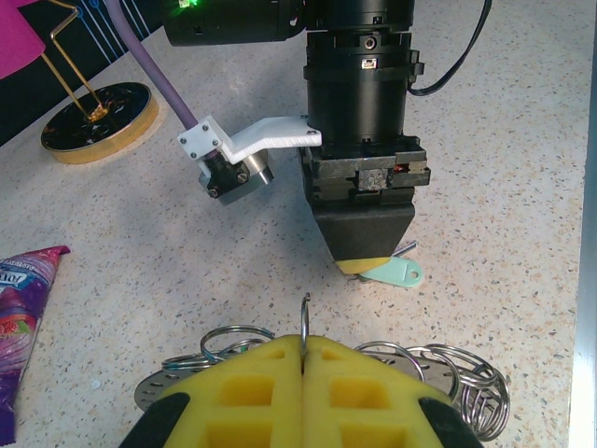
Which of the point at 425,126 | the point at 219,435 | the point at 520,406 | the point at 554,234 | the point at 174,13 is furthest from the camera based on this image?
the point at 425,126

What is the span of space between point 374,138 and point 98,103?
0.458 meters

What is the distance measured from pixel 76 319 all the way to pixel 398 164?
0.285 m

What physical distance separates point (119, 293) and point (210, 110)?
0.263m

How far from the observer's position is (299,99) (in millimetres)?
442

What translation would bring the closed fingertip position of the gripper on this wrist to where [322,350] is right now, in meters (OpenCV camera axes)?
(0.004, -0.006, -0.011)

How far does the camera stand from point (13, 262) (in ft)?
1.051

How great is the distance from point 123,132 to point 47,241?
6.22 inches

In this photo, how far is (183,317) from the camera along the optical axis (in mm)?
280

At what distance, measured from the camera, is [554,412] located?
0.194 meters

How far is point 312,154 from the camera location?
0.188 meters

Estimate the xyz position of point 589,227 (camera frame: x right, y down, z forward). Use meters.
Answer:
(0.209, 0.003, 0.259)

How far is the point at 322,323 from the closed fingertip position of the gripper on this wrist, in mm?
166

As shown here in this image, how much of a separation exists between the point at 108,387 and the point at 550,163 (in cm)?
38.6

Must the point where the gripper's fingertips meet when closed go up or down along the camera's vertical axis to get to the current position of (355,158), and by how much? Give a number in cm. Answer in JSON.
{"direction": "up", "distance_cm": 6.6}

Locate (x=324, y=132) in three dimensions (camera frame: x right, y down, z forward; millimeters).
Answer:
(14, -48, 193)

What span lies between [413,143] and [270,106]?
0.949 feet

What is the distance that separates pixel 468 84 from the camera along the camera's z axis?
39.1 cm

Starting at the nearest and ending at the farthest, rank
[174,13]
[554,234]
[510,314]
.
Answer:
[174,13] → [510,314] → [554,234]

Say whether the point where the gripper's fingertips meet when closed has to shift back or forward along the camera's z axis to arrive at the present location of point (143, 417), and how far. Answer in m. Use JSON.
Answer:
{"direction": "back", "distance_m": 0.035}

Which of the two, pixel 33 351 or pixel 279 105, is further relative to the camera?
pixel 279 105

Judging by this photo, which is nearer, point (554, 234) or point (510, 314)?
point (510, 314)

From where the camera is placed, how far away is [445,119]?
1.187 ft

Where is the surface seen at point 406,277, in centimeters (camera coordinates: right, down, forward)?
(7.7, 3.9, 26.0)

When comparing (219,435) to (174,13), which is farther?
(174,13)

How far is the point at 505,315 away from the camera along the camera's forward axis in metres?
0.231

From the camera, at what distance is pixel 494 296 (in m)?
0.240
